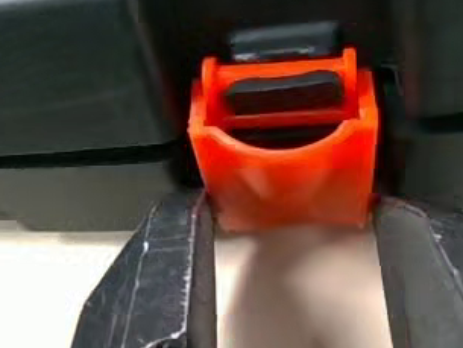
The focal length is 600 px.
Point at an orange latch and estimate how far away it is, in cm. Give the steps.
Pixel: (281, 131)
Opposite edges: (194, 144), (377, 136)
Span in the image = sqrt((377 - 194)^2 + (144 - 136)^2) = 183 px
Physical span ≈ 2.7 cm
Distance from the camera = focal length * physical span / span in the image = 600 * 2.7 / 183 = 8.9 cm
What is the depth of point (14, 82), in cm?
8.7
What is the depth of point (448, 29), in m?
0.076
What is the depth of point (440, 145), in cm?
9.1
